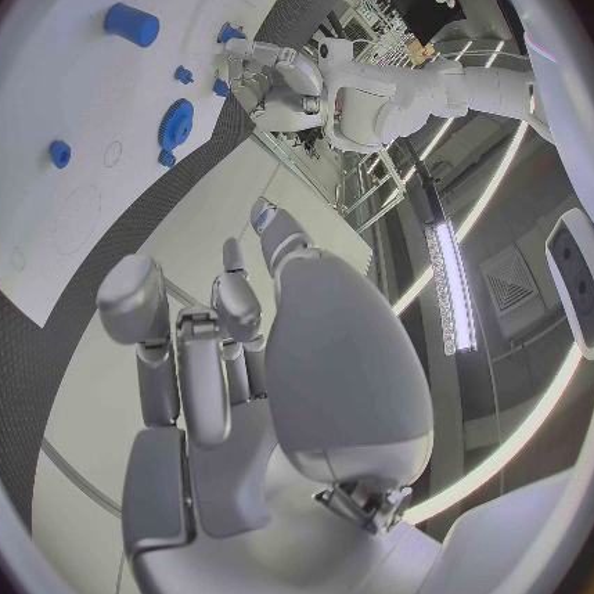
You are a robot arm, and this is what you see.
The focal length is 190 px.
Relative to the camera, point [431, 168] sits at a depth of 309.8 centimetres.
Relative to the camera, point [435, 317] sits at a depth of 199.9 centimetres.
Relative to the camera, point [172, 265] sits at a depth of 92.2 centimetres.
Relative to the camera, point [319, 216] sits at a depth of 142.4 centimetres.
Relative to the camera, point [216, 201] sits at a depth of 107.0 centimetres.
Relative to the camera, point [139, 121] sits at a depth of 11.7 centimetres.
